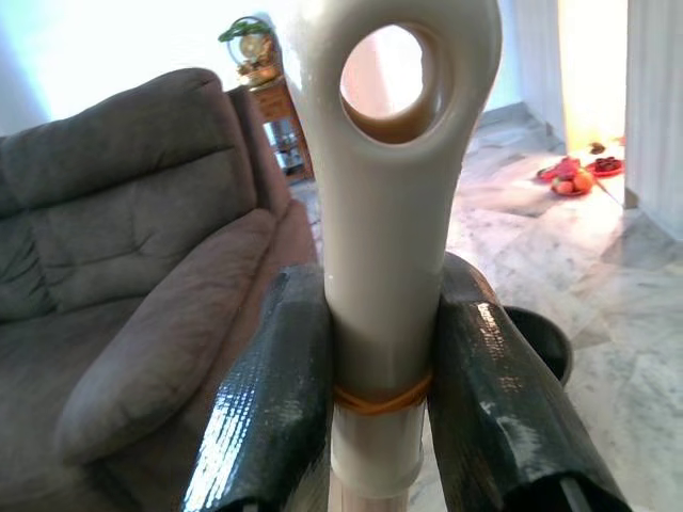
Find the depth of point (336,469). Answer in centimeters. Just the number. 10.3
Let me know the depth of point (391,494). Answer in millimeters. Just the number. 103
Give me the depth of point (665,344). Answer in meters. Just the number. 1.016
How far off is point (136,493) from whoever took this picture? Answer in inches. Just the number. 31.6
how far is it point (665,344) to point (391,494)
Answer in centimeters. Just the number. 118.9
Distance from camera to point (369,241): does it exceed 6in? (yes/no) No.
